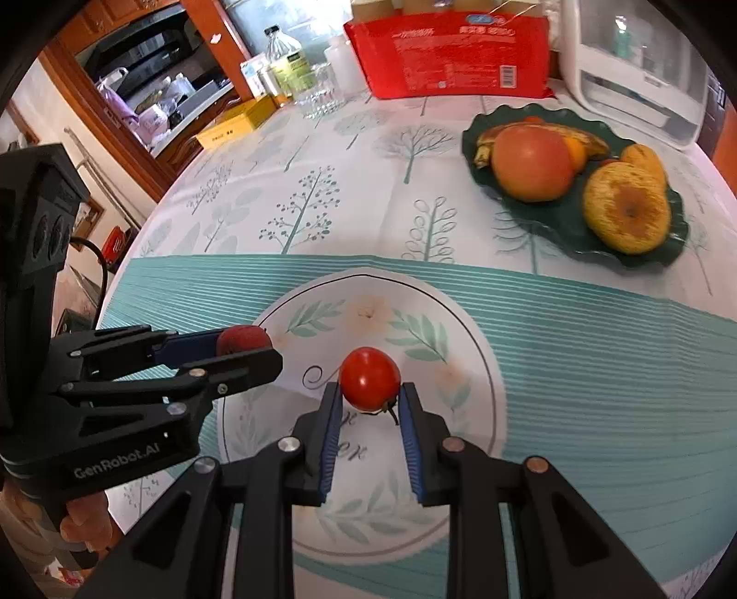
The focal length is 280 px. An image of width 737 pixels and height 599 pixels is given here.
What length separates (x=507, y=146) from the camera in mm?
158

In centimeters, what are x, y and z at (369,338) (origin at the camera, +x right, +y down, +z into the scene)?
(0.0, 1.4, 18.1)

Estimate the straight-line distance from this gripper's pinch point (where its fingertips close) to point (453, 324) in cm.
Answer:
7.3

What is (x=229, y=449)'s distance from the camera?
0.567ft

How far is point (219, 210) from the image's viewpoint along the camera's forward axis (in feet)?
1.04

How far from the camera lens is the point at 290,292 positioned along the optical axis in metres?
0.22

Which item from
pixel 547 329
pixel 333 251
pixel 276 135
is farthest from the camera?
pixel 276 135

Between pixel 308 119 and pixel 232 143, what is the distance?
187 millimetres

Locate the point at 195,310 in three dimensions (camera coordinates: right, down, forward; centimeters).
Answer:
(-17.6, -0.7, 24.5)

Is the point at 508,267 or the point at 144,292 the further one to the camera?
the point at 144,292

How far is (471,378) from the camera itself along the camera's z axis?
0.15 metres

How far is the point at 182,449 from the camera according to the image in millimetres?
64

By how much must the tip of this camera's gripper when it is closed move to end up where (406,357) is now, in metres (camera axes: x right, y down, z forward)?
(0.021, -0.012, 0.040)

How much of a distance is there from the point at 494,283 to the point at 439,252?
4.6cm

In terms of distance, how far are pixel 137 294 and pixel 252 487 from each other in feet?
1.33

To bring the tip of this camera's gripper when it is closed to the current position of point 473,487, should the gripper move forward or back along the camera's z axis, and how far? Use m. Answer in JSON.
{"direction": "back", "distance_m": 0.071}

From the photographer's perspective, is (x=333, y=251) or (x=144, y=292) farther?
(x=144, y=292)

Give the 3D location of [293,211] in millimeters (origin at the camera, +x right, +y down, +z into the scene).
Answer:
(-77, -106, 263)

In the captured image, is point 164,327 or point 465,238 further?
point 164,327

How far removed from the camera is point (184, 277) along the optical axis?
0.28 m

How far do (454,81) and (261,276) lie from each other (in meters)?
0.37

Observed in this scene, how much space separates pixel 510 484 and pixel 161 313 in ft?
1.15

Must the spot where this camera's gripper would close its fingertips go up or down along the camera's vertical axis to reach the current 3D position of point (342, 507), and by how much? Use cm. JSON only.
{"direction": "down", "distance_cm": 7.6}

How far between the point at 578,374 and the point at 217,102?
1872mm

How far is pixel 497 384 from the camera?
147mm

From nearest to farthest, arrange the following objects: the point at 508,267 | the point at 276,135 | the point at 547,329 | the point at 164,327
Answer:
the point at 547,329 < the point at 508,267 < the point at 164,327 < the point at 276,135

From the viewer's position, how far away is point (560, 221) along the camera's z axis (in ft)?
0.55
